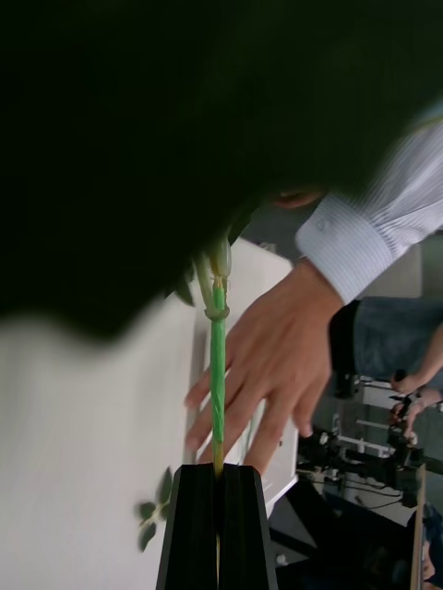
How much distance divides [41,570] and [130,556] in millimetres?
165

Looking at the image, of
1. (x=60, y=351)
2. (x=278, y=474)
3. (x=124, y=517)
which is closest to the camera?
(x=60, y=351)

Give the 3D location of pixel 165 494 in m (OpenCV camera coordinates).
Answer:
(-0.093, 0.346, 0.622)

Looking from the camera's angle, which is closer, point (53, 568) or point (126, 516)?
point (53, 568)

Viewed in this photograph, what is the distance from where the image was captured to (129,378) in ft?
1.781

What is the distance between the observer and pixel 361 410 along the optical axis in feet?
16.836

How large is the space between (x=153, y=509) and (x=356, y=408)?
5.000 meters

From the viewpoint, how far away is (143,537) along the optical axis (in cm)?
57.8

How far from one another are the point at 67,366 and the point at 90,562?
0.936ft

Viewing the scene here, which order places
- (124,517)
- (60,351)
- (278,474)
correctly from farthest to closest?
(278,474) > (124,517) > (60,351)

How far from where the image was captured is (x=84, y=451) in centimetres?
48.0

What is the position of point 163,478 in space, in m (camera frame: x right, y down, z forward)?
(-0.096, 0.316, 0.617)

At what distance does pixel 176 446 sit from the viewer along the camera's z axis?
644 millimetres

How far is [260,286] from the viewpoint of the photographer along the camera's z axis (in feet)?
2.943

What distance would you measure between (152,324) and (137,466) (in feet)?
0.739

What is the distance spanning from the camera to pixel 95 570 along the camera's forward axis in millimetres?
502

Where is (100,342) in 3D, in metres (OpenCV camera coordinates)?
(-0.164, 0.065, 0.496)

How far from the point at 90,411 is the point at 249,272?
1.578ft

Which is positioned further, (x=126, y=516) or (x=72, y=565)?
(x=126, y=516)

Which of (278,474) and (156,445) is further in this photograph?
(278,474)

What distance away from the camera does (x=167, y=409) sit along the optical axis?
2.035 feet

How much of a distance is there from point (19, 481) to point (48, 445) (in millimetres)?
45

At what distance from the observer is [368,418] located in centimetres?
499.7
